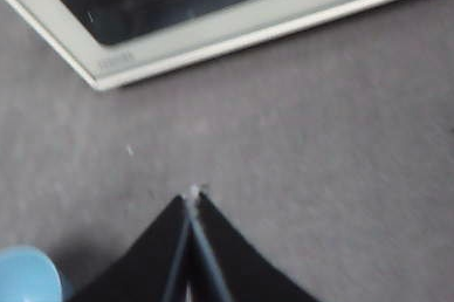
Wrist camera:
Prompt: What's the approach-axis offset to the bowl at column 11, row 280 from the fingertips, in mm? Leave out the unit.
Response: 236

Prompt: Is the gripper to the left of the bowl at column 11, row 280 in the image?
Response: No

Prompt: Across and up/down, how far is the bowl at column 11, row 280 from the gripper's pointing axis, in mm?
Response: left by 149, then down by 218

